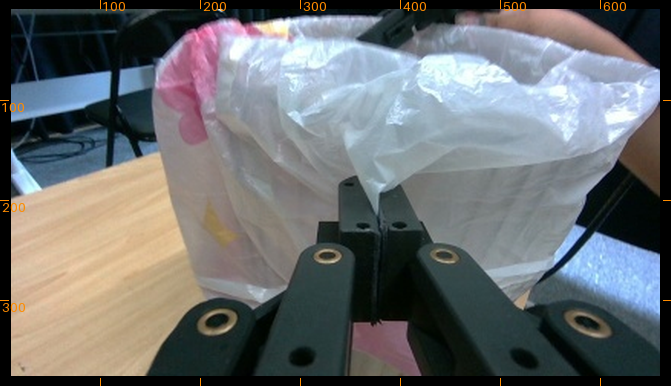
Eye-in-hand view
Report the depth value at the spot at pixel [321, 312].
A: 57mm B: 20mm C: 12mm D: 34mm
A: 57mm

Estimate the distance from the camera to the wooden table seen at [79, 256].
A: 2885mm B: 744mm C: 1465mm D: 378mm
D: 378mm

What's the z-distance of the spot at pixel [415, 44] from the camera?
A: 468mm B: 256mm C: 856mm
B: 256mm

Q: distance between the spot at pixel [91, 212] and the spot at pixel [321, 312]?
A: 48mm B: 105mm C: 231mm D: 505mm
D: 505mm

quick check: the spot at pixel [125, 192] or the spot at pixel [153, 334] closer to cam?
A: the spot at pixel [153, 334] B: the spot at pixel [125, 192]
A: the spot at pixel [153, 334]

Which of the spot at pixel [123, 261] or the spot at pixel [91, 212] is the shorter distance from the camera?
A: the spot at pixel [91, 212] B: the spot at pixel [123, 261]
B: the spot at pixel [123, 261]

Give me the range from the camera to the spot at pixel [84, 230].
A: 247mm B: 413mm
B: 413mm

